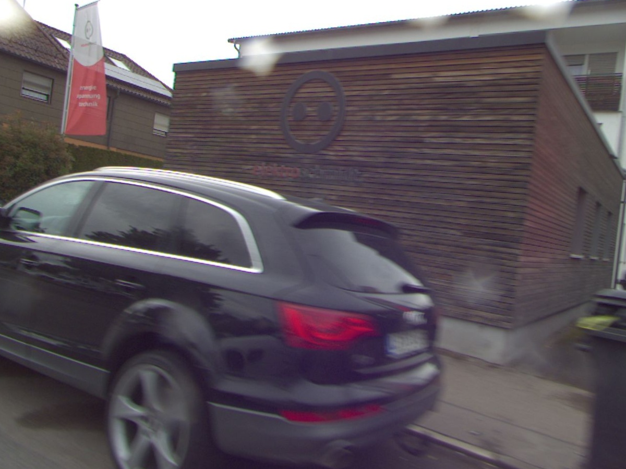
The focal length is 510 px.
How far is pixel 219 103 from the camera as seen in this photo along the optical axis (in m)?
9.13

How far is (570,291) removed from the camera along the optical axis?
8.84 m

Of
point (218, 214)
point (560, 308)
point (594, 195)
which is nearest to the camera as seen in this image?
point (218, 214)

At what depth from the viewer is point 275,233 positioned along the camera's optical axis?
9.19ft

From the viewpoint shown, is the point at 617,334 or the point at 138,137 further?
the point at 138,137

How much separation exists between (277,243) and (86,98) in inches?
653

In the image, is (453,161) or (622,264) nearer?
(453,161)

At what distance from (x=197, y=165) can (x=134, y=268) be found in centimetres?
656

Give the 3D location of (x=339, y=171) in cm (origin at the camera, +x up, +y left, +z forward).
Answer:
(90, -41, 755)

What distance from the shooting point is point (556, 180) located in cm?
705

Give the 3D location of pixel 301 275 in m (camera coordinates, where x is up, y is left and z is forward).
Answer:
(-0.21, 0.05, 2.67)

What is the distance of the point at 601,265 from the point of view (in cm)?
1205

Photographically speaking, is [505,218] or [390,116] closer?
[505,218]

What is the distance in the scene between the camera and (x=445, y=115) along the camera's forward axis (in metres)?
6.56

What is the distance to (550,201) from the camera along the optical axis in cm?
688

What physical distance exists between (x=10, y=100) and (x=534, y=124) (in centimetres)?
2265

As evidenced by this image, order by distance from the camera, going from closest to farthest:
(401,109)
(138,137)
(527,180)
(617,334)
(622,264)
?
(617,334), (527,180), (401,109), (622,264), (138,137)

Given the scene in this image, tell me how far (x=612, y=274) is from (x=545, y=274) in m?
9.09

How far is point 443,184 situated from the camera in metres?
6.50

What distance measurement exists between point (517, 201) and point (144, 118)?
24638 mm

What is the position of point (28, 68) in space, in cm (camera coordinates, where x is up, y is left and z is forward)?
(675, 1187, 2280)

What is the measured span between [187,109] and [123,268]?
23.2 feet

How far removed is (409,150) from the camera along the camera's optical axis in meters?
6.89
